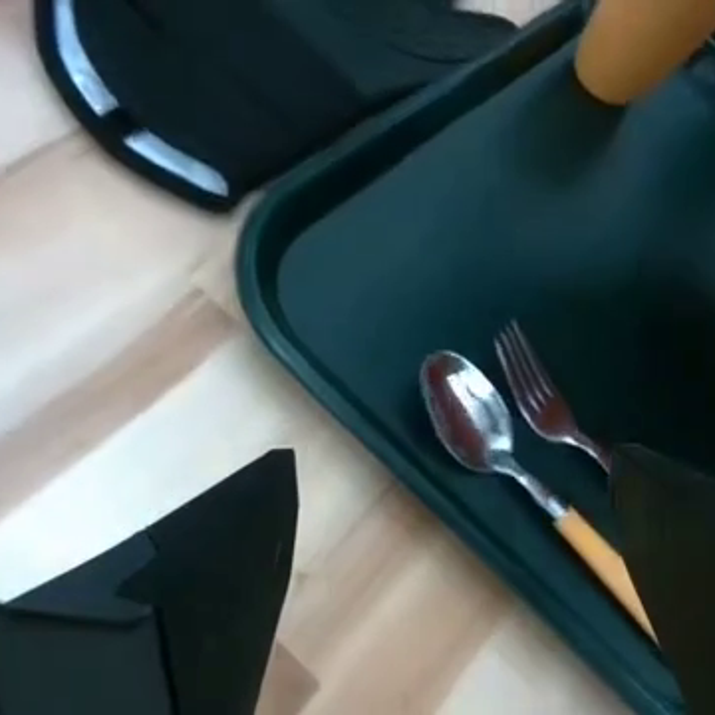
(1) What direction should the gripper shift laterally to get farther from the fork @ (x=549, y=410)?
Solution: Left
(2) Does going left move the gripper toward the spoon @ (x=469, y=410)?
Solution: No
